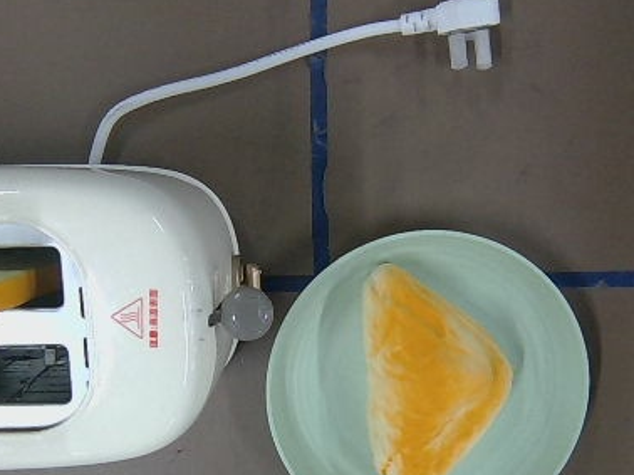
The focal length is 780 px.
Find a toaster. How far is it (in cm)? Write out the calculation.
Pixel: (98, 371)
Opposite edges: (14, 166), (17, 466)
Size in the image = √((17 - 14)² + (466 - 166)²) = 300 px
Physical size ≈ 12.9 cm
Depth = focal length × physical size / size in the image = 780 × 12.9 / 300 = 33.5 cm
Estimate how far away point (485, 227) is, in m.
0.481
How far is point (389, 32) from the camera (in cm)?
45.0
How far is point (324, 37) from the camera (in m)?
0.452
